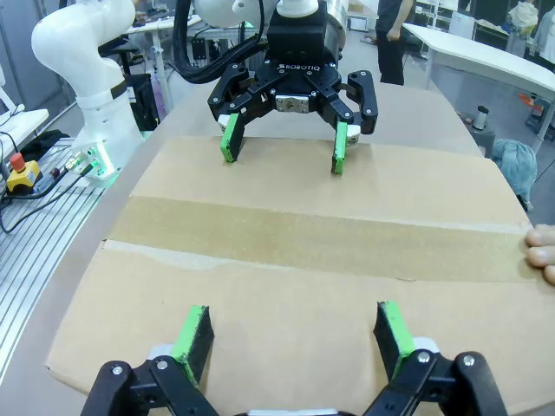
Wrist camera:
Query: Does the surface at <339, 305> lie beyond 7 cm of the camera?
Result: yes
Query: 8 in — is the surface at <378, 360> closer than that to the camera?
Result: yes
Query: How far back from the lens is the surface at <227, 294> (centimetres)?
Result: ~16 cm
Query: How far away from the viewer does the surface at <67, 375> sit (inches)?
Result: ~5 in
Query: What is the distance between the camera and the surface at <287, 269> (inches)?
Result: ~7 in
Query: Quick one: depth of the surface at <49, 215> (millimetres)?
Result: ~561 mm
